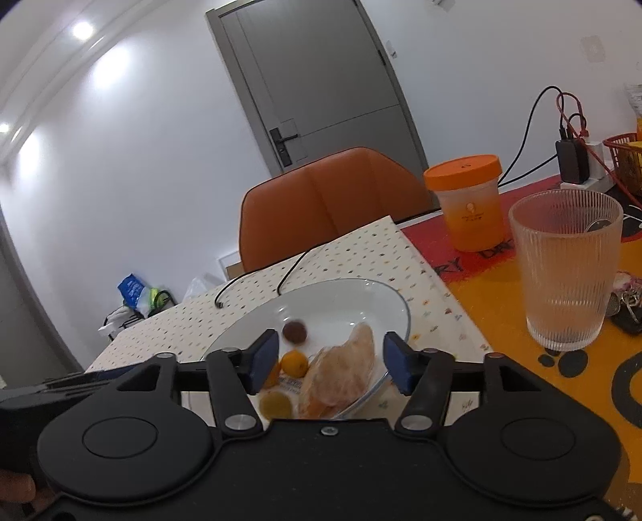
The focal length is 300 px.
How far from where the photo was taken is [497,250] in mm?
324

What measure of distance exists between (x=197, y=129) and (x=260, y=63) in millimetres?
534

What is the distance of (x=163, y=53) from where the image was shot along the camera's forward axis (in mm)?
1287

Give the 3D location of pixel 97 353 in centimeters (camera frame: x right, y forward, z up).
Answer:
(-212.8, 203.9, -80.5)

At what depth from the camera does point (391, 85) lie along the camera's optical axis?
4.798ft

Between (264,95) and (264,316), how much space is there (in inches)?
60.96

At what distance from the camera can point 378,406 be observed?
195 mm

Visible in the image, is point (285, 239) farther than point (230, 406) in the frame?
Yes

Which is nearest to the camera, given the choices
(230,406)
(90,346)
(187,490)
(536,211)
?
(187,490)

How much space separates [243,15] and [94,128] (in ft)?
4.038

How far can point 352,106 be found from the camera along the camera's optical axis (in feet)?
4.941

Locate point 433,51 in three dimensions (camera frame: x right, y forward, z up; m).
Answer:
(0.411, 0.920, 0.856)

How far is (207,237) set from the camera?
1.745 metres

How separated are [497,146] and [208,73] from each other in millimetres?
1564

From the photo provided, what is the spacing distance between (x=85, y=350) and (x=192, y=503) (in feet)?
10.245

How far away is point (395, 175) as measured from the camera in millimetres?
689

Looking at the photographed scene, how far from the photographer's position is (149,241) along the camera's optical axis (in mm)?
1726

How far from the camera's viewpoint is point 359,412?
0.644 ft

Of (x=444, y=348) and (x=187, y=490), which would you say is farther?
(x=444, y=348)

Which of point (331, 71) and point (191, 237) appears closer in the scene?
point (331, 71)

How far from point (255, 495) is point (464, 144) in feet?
4.363

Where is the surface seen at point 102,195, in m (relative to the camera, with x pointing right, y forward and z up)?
(-1.563, 1.581, 0.482)

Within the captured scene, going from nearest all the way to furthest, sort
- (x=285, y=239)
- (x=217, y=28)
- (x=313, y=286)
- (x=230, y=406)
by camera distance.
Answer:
(x=230, y=406) < (x=313, y=286) < (x=285, y=239) < (x=217, y=28)
